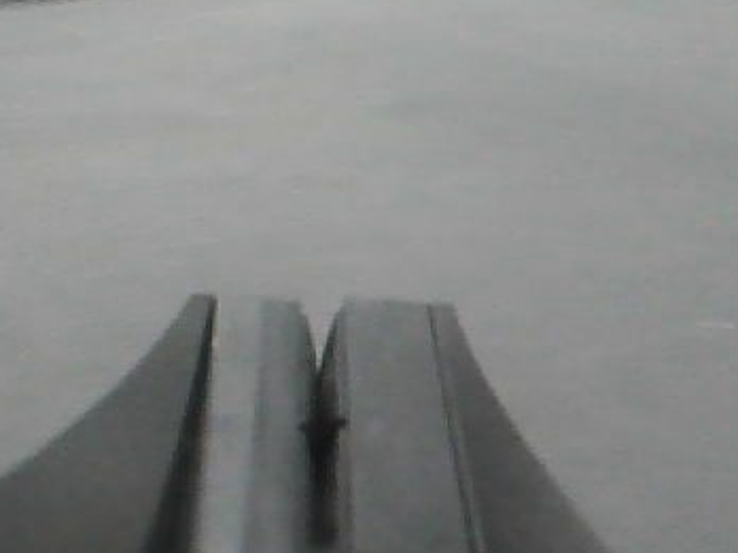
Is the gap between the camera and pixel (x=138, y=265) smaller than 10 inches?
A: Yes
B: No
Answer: B
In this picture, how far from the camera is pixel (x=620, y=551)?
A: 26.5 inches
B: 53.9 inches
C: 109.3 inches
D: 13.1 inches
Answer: D
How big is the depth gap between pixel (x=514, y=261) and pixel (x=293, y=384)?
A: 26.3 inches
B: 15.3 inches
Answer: B
